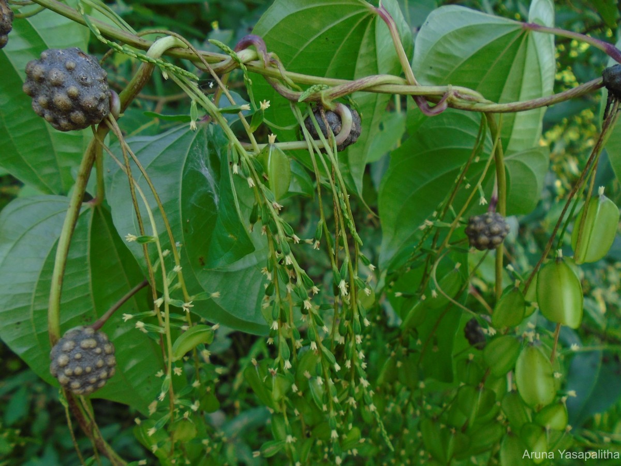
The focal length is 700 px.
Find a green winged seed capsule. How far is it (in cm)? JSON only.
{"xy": [560, 293], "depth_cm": 23.2}
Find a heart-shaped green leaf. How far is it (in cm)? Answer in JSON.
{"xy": [197, 220], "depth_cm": 26.0}
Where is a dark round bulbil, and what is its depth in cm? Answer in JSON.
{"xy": [68, 89], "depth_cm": 21.4}
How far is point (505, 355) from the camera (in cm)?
24.8
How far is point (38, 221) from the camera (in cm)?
27.5
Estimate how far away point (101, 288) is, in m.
0.28
